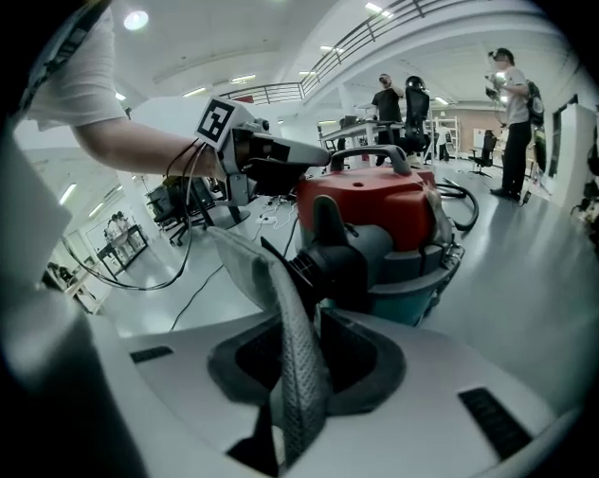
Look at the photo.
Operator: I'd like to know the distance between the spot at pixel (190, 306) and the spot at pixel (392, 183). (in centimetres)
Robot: About 96.9 cm.
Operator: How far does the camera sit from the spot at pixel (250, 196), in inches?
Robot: About 8.1 in.
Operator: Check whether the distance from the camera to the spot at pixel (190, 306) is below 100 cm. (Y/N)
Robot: Y.
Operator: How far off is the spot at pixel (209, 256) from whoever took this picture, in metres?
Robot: About 1.060 m.
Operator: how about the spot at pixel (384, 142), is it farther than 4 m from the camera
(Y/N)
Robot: N.
